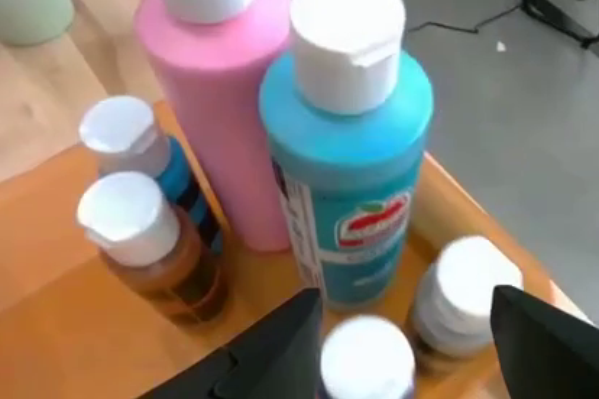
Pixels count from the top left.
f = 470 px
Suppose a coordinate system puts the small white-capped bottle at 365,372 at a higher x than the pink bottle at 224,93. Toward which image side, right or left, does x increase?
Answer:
right
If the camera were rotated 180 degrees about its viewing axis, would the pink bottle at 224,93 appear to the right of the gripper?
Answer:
yes
